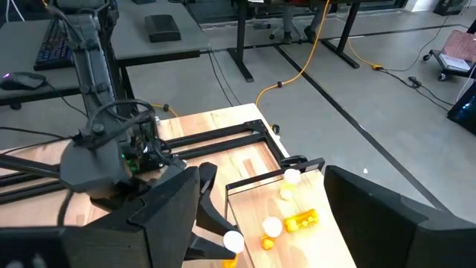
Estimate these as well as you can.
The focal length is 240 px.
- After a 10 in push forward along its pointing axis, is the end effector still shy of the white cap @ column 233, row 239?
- No.
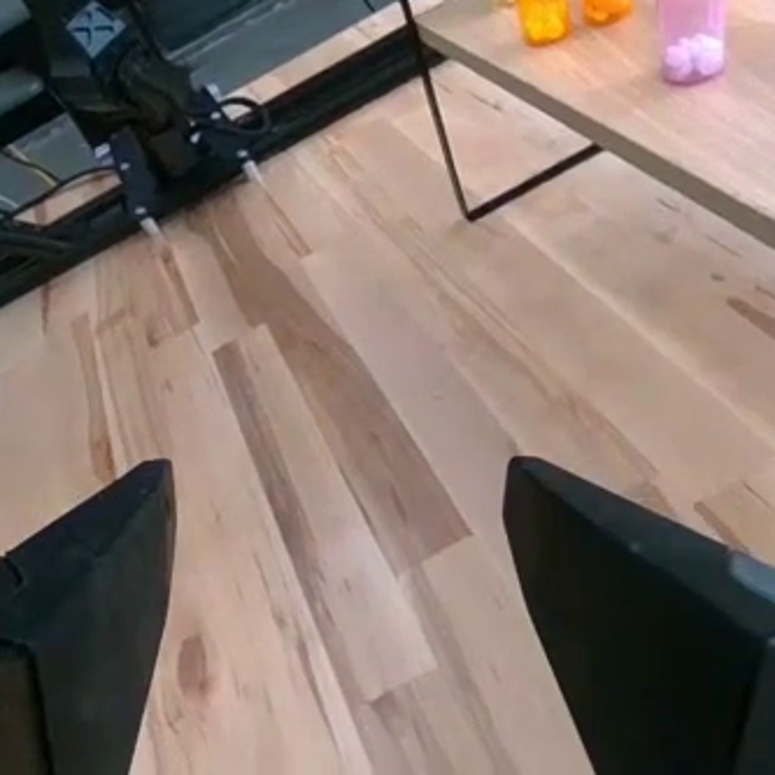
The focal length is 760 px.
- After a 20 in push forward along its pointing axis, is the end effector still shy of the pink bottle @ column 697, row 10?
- No.
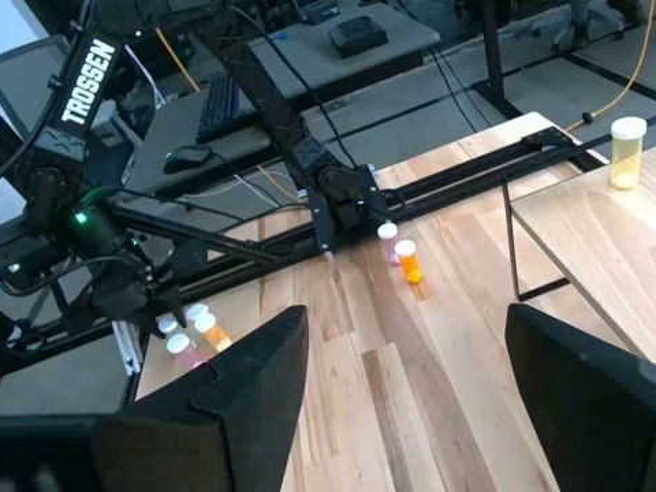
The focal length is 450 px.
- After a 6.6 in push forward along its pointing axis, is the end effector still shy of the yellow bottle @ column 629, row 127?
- Yes.
